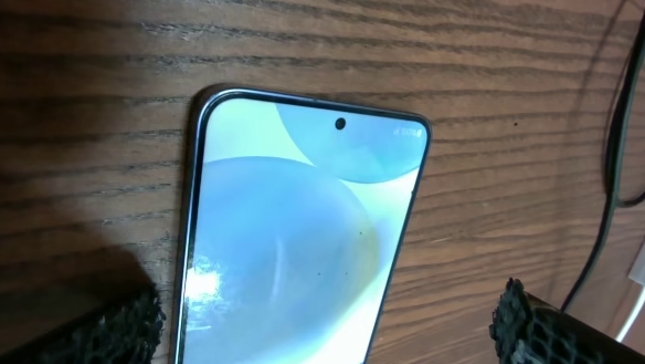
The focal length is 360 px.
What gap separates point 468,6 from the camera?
12.0 centimetres

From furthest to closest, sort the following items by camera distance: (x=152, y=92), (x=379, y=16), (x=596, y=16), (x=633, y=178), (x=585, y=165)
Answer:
(x=633, y=178) → (x=585, y=165) → (x=596, y=16) → (x=379, y=16) → (x=152, y=92)

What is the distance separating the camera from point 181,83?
84 mm

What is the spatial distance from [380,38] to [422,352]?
163 millimetres

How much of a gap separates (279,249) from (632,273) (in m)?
0.428

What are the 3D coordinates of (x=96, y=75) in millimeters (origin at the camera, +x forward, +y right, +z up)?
(75, -47, 22)

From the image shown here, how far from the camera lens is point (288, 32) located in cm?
9.2

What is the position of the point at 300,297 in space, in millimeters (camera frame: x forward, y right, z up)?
(117, -7, -37)

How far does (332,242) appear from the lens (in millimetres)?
116

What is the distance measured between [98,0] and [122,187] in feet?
0.131

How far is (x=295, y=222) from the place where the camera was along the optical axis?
106mm

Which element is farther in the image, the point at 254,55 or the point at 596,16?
the point at 596,16

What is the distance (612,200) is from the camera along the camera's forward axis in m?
0.245

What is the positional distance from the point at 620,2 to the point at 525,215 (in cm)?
11.3

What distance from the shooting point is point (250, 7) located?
0.281 feet

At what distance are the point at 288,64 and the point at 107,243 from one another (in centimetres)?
6.4

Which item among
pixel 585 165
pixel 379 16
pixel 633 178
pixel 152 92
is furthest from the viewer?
pixel 633 178

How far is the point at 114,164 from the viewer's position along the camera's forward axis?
0.273 ft

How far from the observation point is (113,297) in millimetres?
94

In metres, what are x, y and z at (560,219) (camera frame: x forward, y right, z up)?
(0.223, 0.151, -0.024)

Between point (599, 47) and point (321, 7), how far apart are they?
15.9 centimetres

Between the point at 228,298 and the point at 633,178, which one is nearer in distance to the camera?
the point at 228,298
